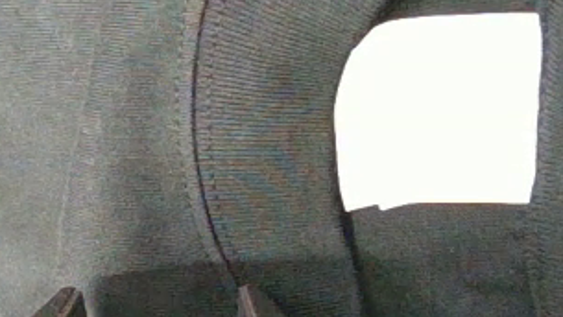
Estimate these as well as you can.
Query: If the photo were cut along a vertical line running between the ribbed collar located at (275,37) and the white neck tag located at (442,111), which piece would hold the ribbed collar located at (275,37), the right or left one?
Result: left
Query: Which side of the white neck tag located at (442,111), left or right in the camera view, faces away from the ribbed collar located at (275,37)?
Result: right
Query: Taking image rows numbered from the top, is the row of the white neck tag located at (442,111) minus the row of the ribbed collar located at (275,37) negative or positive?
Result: positive
